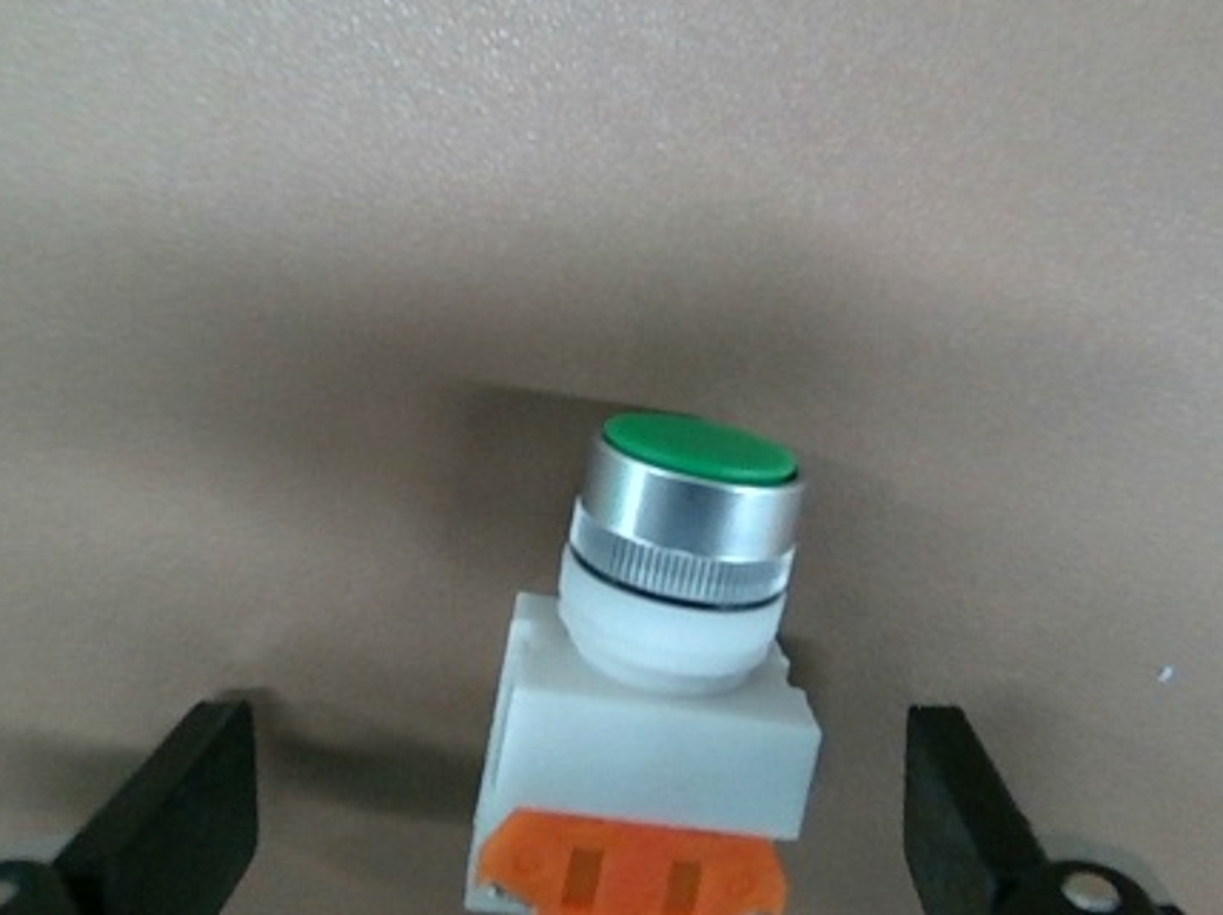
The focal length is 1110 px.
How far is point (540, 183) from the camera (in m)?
0.144
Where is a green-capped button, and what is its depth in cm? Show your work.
Location: (679, 443)
Edge pixels: (605, 425), (796, 473)
Size in pixels = √((796 - 605)² + (473 - 425)²) = 197 px
Physical size ≈ 2.4 cm
Depth = focal length · physical size / size in pixels = 1110 · 2.4 / 197 = 13.5 cm
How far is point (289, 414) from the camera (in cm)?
14.4
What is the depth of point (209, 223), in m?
0.140
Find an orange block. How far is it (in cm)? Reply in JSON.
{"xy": [628, 896], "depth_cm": 12.8}
